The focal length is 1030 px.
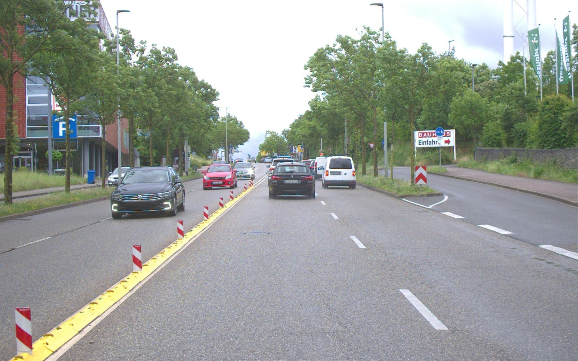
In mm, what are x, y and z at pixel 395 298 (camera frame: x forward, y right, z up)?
(11782, 1238, -1382)

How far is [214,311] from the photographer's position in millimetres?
10626

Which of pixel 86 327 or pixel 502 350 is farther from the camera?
pixel 86 327

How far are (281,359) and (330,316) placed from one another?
90.2 inches

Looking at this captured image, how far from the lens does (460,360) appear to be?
8.18m

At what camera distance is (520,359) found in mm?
8228

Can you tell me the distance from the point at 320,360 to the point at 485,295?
4411mm

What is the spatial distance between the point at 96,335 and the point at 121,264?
7.02m

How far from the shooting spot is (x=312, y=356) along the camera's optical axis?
825 cm

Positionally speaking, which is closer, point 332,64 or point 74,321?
point 74,321

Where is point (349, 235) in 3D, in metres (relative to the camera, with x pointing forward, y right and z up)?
(21.61, 1.31, -1.21)

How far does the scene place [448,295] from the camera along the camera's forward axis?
12.1 m

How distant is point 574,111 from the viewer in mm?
58185

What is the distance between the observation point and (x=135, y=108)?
56.1 m

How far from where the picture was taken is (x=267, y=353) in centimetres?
831

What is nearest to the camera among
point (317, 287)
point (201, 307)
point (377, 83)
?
point (201, 307)

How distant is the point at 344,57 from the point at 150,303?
53379 mm

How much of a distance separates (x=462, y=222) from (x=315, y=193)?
1469cm

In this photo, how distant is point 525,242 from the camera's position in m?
19.7

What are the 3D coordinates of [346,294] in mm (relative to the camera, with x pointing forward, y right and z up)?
(12078, 697, -1370)

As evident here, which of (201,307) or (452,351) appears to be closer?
(452,351)

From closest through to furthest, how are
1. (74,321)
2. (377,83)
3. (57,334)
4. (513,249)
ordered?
(57,334) < (74,321) < (513,249) < (377,83)

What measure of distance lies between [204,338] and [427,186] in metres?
35.3
